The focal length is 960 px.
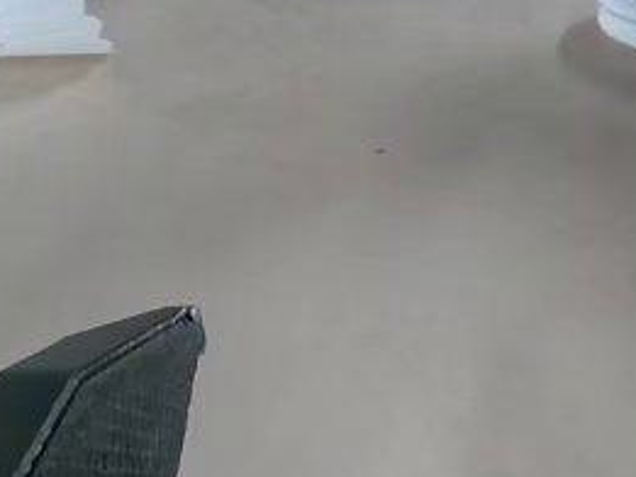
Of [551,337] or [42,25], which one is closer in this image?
[551,337]

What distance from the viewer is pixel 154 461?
0.092 metres

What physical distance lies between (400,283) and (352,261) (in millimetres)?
14

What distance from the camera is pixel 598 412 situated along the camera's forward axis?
0.170m

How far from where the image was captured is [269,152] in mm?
265

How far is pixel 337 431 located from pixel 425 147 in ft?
0.356

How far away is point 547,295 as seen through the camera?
0.200 meters

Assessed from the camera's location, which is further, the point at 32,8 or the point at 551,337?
the point at 32,8

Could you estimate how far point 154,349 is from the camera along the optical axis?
94 mm

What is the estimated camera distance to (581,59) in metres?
0.306

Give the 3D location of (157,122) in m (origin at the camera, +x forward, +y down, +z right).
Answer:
(0.284, -0.033, -0.044)

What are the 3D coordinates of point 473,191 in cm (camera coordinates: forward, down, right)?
(24.0, -1.2, 3.9)

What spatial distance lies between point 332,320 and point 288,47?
0.151 m

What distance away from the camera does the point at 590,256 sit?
8.32 inches

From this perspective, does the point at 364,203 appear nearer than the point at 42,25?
Yes

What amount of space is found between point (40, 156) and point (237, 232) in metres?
0.070

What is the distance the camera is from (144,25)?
349mm

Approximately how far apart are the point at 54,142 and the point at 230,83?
5.6 cm

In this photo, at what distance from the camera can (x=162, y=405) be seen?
95 millimetres

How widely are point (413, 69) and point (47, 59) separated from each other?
0.387ft

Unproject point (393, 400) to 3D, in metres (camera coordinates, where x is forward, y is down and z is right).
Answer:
(0.179, 0.030, 0.014)
